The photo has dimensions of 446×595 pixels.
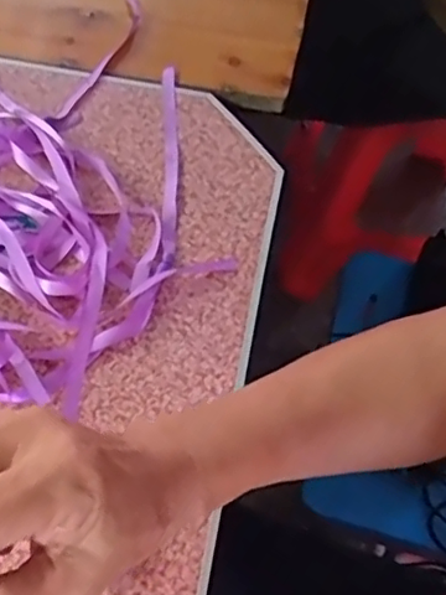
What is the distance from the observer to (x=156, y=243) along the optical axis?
1.638ft

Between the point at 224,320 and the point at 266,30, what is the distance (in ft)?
0.96

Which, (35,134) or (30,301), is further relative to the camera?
(35,134)

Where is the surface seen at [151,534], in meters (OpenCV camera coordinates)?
(-0.029, 0.096, 0.274)

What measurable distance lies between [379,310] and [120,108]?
48.3 centimetres

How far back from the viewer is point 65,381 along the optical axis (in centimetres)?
43.3

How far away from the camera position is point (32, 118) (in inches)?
21.35

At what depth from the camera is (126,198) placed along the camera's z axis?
20.53 inches

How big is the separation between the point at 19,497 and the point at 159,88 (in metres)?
0.43

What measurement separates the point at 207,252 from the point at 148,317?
0.07 meters

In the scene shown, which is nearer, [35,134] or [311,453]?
[311,453]

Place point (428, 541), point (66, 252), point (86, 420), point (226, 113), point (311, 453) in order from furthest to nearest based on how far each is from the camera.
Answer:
point (428, 541)
point (226, 113)
point (66, 252)
point (86, 420)
point (311, 453)

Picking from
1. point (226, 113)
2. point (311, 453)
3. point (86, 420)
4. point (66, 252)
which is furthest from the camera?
point (226, 113)

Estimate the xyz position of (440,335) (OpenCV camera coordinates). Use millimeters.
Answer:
(117, 22, 407)

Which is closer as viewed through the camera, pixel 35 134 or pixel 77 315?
pixel 77 315

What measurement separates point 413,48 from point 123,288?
59.0 cm

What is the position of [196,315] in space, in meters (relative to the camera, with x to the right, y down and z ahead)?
(-0.020, 0.013, 0.472)

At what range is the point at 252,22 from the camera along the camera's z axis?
0.63 meters

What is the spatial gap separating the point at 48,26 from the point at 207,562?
0.47 meters

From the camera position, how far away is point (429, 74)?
3.055 ft

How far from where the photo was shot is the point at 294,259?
1.30m

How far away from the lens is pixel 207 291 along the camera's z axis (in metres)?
0.48

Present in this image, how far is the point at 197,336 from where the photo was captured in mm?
463
